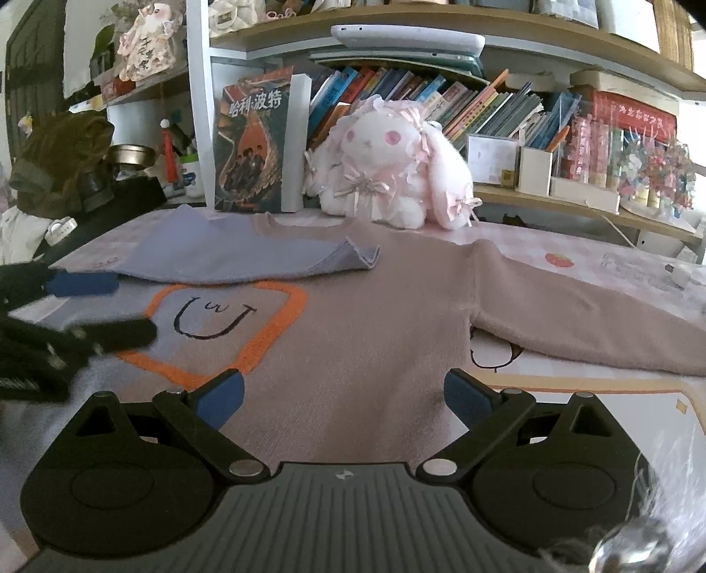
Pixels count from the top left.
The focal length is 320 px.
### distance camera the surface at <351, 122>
About 395 mm.

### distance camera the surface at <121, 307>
About 262 mm.

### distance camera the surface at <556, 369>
About 183 mm.

